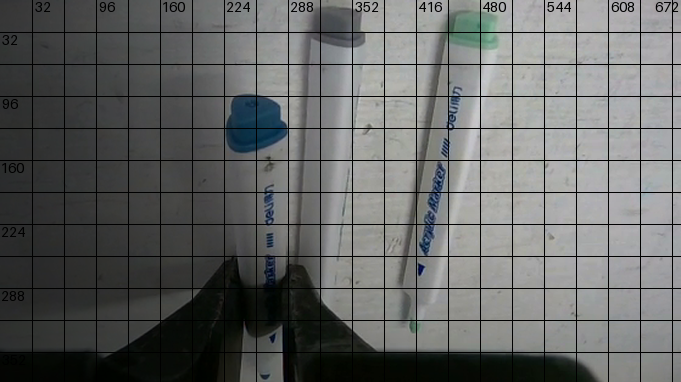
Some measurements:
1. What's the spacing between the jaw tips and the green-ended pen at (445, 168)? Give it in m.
0.062
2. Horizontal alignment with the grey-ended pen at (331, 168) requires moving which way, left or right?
right
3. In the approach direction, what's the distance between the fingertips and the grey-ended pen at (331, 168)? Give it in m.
0.009
